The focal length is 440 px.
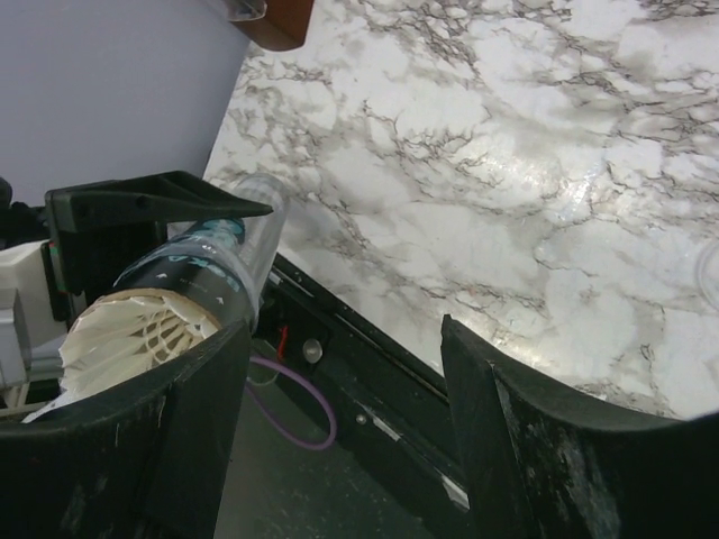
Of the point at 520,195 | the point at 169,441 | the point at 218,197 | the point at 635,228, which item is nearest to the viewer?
the point at 169,441

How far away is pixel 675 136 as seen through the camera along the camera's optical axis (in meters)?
0.34

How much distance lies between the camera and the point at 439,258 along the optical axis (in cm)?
45.7

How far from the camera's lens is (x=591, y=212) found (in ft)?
1.23

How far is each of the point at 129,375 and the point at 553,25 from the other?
0.44m

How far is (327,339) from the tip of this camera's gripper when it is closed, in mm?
393

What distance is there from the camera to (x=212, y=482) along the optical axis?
11.0cm

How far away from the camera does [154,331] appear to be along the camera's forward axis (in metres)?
0.18

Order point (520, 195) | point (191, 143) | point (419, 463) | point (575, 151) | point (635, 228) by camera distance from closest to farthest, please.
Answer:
point (635, 228)
point (575, 151)
point (520, 195)
point (419, 463)
point (191, 143)

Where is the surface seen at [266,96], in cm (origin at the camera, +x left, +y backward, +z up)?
(13.4, -61.5, 24.6)

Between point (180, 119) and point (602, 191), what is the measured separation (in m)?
0.59

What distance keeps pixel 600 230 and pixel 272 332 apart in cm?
39.7

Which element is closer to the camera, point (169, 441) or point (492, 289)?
point (169, 441)

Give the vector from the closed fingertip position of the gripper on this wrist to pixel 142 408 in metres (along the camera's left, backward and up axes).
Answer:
(0.033, 0.071, -0.005)

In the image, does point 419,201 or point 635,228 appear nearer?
point 635,228

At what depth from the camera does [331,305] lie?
0.54 metres

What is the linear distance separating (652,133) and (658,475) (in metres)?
0.39

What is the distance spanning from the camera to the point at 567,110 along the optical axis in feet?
1.28

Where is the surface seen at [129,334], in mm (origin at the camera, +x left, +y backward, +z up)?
(93, -175, -25)

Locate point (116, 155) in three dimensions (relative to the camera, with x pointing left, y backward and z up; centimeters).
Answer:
(35.2, -62.5, 16.6)

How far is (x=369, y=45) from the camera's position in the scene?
0.52 meters

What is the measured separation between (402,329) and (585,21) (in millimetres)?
335

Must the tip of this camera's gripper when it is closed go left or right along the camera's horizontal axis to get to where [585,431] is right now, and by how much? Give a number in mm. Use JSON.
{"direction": "right", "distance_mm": 33}

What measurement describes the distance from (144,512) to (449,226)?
40.6 centimetres

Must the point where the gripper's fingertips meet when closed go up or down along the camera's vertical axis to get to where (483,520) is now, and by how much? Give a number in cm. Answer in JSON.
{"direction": "down", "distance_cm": 3.6}

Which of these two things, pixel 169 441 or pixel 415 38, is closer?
pixel 169 441

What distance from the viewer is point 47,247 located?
9.83 inches
